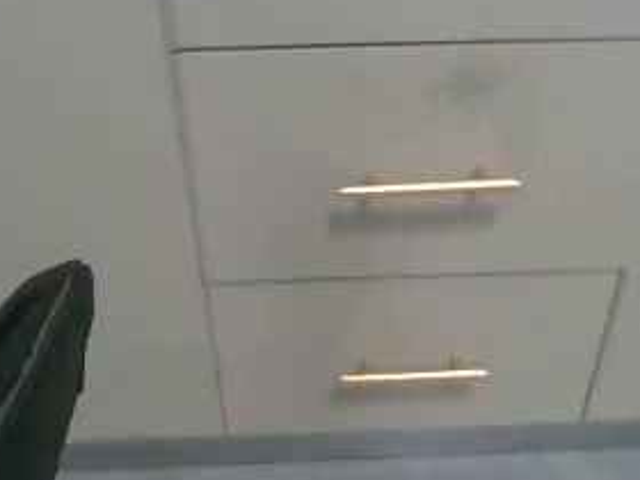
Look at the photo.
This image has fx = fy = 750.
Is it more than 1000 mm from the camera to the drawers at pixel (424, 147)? No
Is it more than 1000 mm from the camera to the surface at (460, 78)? No
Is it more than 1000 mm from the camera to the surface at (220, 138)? No
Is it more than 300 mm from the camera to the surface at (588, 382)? Yes
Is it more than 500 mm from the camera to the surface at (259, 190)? Yes
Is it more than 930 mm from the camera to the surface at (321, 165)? No
